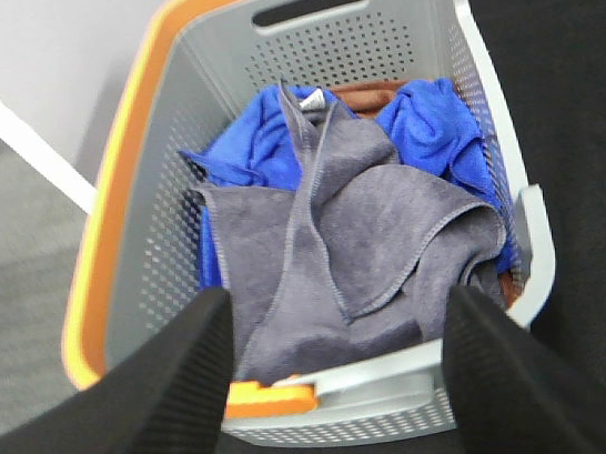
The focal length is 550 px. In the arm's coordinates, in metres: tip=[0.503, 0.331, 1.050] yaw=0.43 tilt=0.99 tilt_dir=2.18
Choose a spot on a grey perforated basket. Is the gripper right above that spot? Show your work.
Grey perforated basket: at (488, 107)
Going straight down, the gripper lands: below the image
Offset right in the image ≈ 0.061 m
Offset up in the image ≈ 0.204 m
Image right, in the arm's axes = (cos(yaw), sin(yaw)) = (cos(0.43), sin(0.43)) = (0.909, 0.417)
Image up, in the arm's axes = (-sin(yaw), cos(yaw)) = (-0.417, 0.909)
Move = offset right × image right + offset up × image up = 0.061 × (0.909, 0.417) + 0.204 × (-0.417, 0.909) = (-0.030, 0.211) m
Target = tip + move = (0.503, 0.331) + (-0.030, 0.211) = (0.473, 0.542) m
Length of the move = √((-0.030)² + 0.211²) = 0.213 m
Lined up (within 0.02 m)? 0.213 ≥ 0.02, so no
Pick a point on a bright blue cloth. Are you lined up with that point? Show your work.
Bright blue cloth: at (261, 144)
Going straight down, the gripper lands: below the image
Offset right in the image ≈ -0.134 m
Offset up in the image ≈ 0.271 m
Image right, in the arm's axes = (cos(yaw), sin(yaw)) = (cos(0.43), sin(0.43)) = (0.909, 0.417)
Image up, in the arm's axes = (-sin(yaw), cos(yaw)) = (-0.417, 0.909)
Move = offset right × image right + offset up × image up = -0.134 × (0.909, 0.417) + 0.271 × (-0.417, 0.909) = (-0.235, 0.190) m
Target = tip + move = (0.503, 0.331) + (-0.235, 0.190) = (0.268, 0.521) m
Length of the move = √((-0.235)² + 0.190²) = 0.302 m
Lined up (within 0.02 m)? 0.302 ≥ 0.02, so no
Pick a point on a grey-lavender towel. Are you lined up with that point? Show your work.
Grey-lavender towel: at (361, 255)
Going straight down, the gripper lands: below the image
Offset right in the image ≈ -0.039 m
Offset up in the image ≈ 0.133 m
Image right, in the arm's axes = (cos(yaw), sin(yaw)) = (cos(0.43), sin(0.43)) = (0.909, 0.417)
Image up, in the arm's axes = (-sin(yaw), cos(yaw)) = (-0.417, 0.909)
Move = offset right × image right + offset up × image up = -0.039 × (0.909, 0.417) + 0.133 × (-0.417, 0.909) = (-0.091, 0.105) m
Target = tip + move = (0.503, 0.331) + (-0.091, 0.105) = (0.412, 0.436) m
Length of the move = √((-0.091)² + 0.105²) = 0.139 m
Lined up (within 0.02 m)? 0.139 ≥ 0.02, so no
